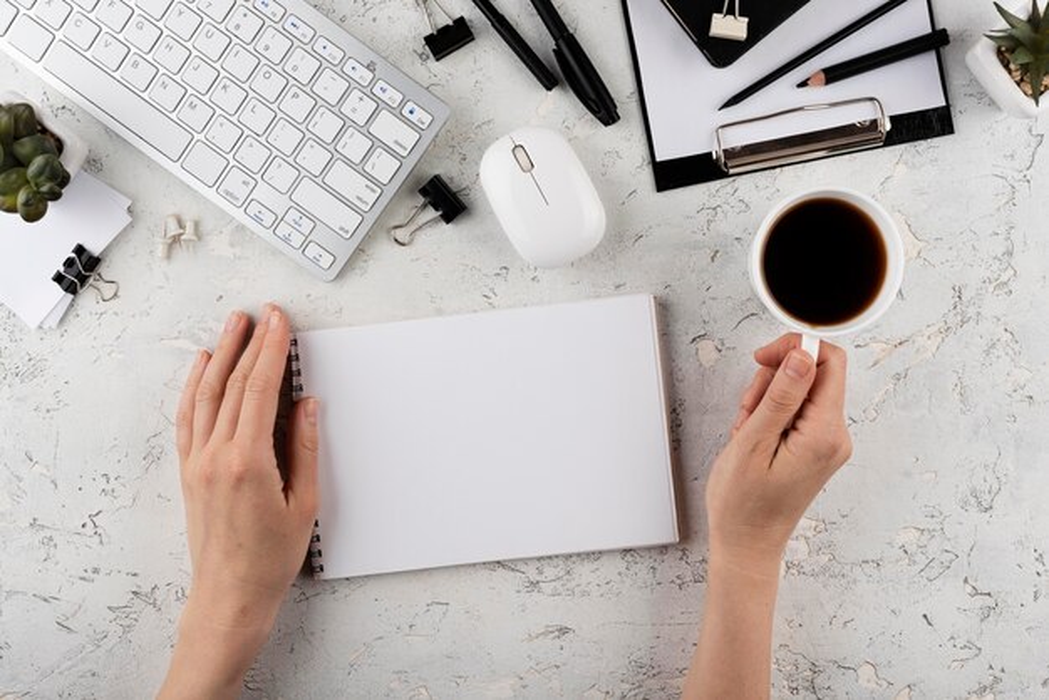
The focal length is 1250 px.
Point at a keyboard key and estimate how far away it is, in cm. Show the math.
Position in the image: (118, 101)
Endpoints: (51, 52), (185, 149)
Size in the image = √((185 - 51)² + (149 - 52)²) = 165 px
Physical size ≈ 9.3 cm
Depth = focal length · physical size / size in the image = 1250 · 9.3 / 165 = 70.5 cm
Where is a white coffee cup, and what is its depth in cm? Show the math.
Position in the image: (887, 280)
Endpoints: (780, 320), (887, 211)
Size in the image = √((887 - 780)² + (320 - 211)²) = 153 px
Physical size ≈ 7.9 cm
Depth = focal length · physical size / size in the image = 1250 · 7.9 / 153 = 64.5 cm
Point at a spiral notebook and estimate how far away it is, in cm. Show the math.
Position in the image: (488, 436)
Endpoints: (320, 456), (666, 416)
Size in the image = √((666 - 320)² + (456 - 416)²) = 348 px
Physical size ≈ 19.6 cm
Depth = focal length · physical size / size in the image = 1250 · 19.6 / 348 = 70.4 cm
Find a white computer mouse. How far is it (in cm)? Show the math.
Position in the image: (543, 196)
Endpoints: (508, 134), (577, 257)
Size in the image = √((577 - 508)² + (257 - 134)²) = 141 px
Physical size ≈ 7.4 cm
Depth = focal length · physical size / size in the image = 1250 · 7.4 / 141 = 65.6 cm
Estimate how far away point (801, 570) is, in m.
0.712
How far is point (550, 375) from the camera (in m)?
0.699
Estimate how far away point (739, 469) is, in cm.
66.1
